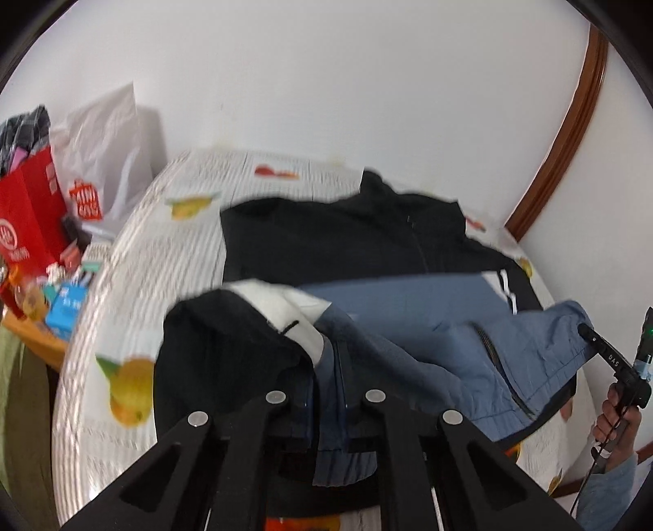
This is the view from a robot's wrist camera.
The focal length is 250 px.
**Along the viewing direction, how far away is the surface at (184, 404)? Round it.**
About 13 cm.

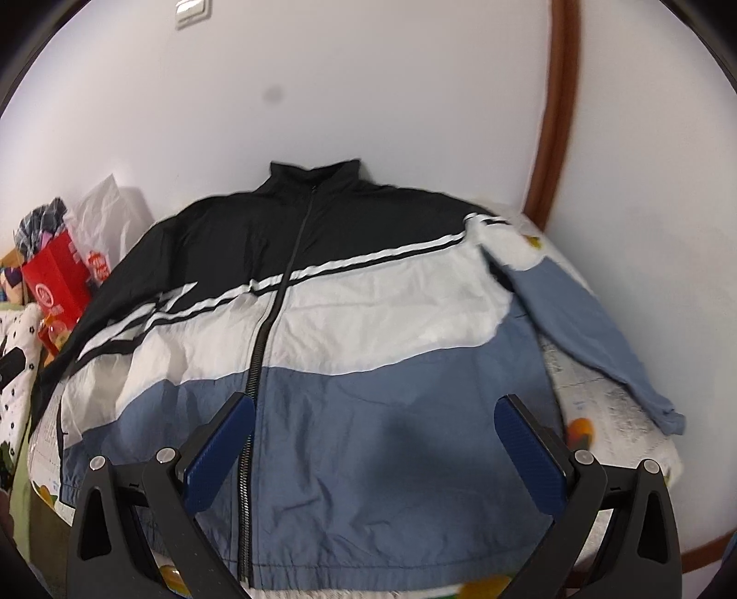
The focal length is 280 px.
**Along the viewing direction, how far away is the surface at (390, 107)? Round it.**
About 48 cm.

